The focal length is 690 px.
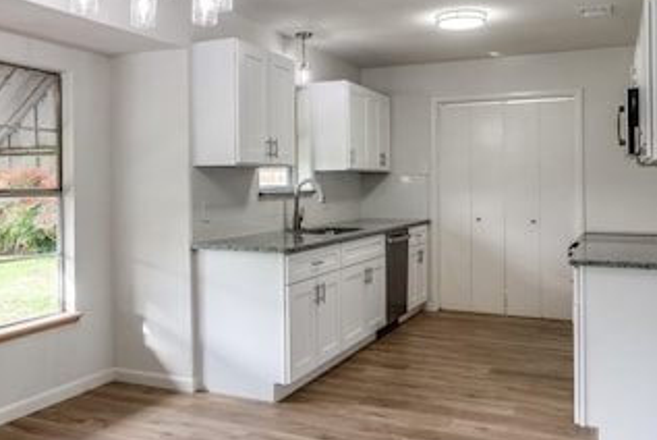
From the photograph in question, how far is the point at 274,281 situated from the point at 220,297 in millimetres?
418

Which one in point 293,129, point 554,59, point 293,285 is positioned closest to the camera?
point 293,285

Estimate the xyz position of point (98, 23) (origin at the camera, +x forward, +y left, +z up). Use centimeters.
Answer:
(352, 122, 103)

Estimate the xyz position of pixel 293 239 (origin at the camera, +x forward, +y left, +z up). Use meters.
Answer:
(4.67, 0.24, -0.12)

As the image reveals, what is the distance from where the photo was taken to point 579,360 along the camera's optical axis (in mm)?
3438

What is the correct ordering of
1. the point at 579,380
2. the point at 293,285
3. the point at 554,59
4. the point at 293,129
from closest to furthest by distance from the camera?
the point at 579,380 < the point at 293,285 < the point at 293,129 < the point at 554,59

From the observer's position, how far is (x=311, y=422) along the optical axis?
384 cm

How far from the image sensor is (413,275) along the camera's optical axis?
6.43 meters

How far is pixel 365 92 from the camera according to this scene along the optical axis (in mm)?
6054

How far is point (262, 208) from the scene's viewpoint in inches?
207

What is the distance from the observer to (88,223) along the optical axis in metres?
4.32

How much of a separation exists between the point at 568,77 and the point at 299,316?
11.9 feet

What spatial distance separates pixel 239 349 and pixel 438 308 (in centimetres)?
308

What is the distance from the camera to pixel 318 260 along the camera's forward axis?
14.8 feet

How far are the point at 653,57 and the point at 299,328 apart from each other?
242cm

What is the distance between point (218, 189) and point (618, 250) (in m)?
2.48

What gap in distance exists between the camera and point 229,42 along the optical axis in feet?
13.8

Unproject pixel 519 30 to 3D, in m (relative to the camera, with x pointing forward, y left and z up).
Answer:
(5.36, -1.47, 1.48)

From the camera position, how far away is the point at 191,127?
430cm

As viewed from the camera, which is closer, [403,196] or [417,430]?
[417,430]

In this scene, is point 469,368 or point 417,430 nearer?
point 417,430

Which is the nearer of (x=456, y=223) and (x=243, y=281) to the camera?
(x=243, y=281)

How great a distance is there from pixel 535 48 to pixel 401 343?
112 inches
